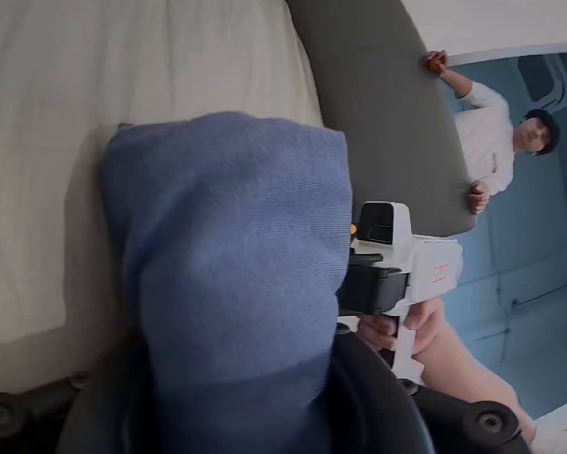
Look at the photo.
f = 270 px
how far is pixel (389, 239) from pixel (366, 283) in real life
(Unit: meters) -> Just about 0.051 meters.
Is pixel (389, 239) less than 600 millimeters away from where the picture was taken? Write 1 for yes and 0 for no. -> 1
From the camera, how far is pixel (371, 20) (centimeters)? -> The camera is 87.0 centimeters from pixel (371, 20).
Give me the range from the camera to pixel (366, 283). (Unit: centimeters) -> Close to 21.6 centimeters.
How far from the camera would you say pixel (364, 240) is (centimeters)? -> Estimated at 26.0 centimeters.
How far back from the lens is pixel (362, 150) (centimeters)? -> Maybe 94.6 centimeters.
